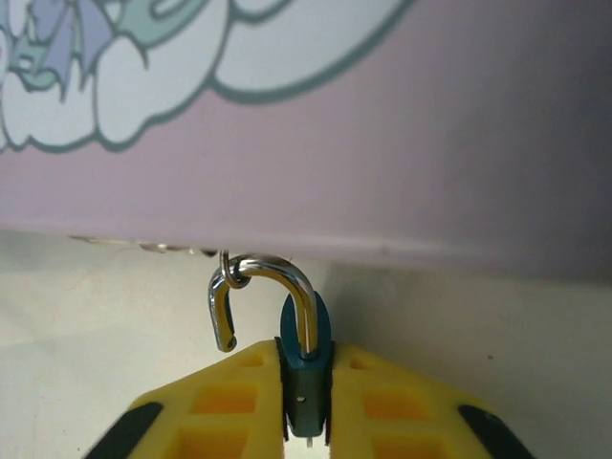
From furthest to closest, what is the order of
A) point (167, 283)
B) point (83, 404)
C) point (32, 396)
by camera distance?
point (32, 396), point (83, 404), point (167, 283)

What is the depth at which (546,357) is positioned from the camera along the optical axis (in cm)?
7.8

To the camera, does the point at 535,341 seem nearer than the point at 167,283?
Yes

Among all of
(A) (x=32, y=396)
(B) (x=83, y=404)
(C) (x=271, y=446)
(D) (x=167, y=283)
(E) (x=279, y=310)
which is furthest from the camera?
(A) (x=32, y=396)

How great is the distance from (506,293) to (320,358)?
0.142 ft

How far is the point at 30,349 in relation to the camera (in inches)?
8.06

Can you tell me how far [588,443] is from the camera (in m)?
0.073

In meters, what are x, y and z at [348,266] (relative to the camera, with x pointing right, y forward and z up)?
(0.012, 0.104, -0.010)

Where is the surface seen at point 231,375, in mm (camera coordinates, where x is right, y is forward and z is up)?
(-14, 74, -29)

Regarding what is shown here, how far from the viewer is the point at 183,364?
0.137 m

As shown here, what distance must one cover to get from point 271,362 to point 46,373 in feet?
0.579

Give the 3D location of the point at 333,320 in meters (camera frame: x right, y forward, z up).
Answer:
(0.008, 0.105, -0.026)

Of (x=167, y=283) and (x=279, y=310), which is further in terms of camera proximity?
(x=167, y=283)

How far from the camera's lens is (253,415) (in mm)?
61

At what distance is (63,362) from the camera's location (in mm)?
185

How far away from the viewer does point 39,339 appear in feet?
0.653

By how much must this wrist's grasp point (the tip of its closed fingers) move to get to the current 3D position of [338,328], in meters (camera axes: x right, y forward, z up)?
(0.008, 0.010, 0.006)

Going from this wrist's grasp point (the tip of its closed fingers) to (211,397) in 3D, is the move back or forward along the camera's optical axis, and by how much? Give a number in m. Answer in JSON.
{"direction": "back", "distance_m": 0.022}

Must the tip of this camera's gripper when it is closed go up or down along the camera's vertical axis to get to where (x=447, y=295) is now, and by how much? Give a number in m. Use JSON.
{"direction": "up", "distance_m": 0.018}

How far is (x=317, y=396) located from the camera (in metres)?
0.081

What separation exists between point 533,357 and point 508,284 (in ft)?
0.052

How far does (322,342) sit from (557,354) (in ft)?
0.159

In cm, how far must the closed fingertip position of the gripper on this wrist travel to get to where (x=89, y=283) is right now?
13.1

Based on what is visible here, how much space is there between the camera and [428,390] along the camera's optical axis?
2.71 inches

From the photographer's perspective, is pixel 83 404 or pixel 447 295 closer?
pixel 447 295

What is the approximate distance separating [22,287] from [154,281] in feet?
0.402

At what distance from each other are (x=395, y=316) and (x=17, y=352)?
8.89 inches
